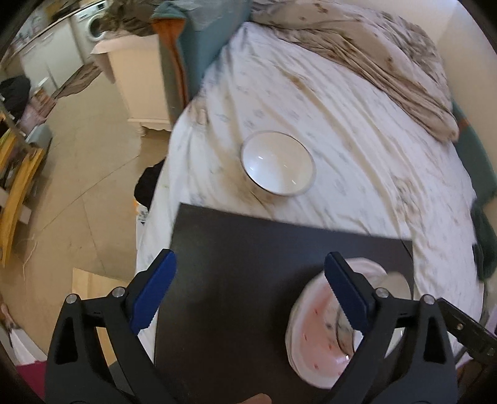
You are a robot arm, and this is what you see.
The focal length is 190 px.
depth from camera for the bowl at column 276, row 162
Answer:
About 12.6 inches.
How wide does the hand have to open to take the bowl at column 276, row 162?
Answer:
4.6 inches or so.
